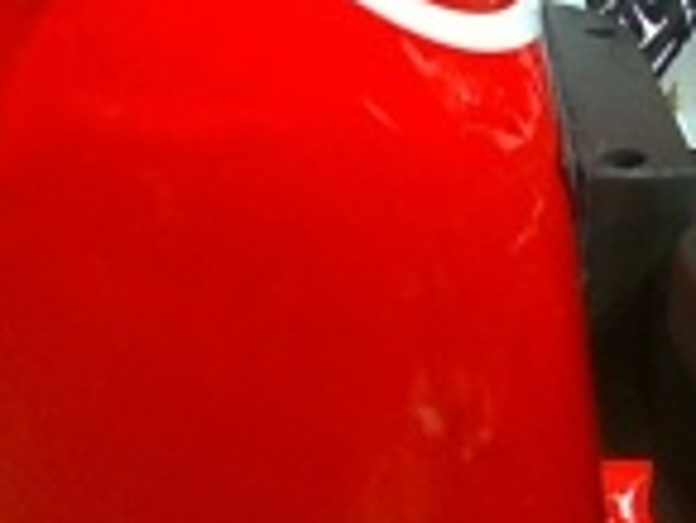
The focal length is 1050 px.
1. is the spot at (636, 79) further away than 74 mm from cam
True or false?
true
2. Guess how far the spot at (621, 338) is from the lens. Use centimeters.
8.5 cm
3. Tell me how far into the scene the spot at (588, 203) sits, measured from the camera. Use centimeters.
8.2 cm
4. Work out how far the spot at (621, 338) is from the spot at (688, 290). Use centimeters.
1.1 cm
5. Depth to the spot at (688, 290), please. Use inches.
3.0 in
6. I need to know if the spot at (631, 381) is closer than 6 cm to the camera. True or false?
false
